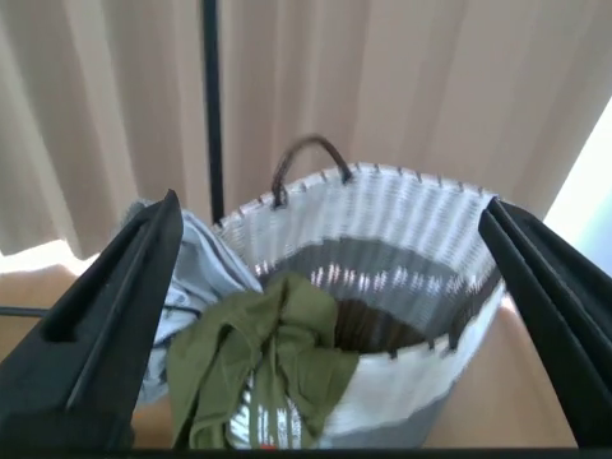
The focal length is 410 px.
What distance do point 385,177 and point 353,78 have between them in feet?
0.876

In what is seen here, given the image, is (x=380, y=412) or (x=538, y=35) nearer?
(x=380, y=412)

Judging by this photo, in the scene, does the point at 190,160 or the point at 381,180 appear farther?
the point at 190,160

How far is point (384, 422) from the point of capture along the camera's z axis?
0.393m

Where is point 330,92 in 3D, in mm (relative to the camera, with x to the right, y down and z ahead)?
(50, -277, 838)

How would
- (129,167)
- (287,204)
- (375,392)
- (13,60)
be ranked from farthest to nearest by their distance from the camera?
1. (129,167)
2. (13,60)
3. (287,204)
4. (375,392)

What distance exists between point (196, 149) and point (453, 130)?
0.561 m

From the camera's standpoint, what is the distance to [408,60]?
81.1 cm

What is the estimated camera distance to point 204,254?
43.6 cm

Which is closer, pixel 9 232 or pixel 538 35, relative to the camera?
pixel 538 35

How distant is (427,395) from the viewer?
400mm

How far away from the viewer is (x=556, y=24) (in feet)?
2.466

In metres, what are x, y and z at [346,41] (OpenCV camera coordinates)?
(0.075, -0.352, 0.775)

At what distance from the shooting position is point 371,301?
818 millimetres

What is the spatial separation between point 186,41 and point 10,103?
379 mm

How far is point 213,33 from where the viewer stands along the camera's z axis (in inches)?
23.34

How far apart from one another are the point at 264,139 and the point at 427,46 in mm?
372

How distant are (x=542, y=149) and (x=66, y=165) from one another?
3.368 ft

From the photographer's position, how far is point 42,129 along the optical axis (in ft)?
2.703

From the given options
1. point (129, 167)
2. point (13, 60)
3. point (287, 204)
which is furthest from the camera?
point (129, 167)

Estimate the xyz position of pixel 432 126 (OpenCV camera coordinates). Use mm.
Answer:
(280, -226, 915)

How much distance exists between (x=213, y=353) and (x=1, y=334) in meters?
0.708

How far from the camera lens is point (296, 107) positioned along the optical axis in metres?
0.849
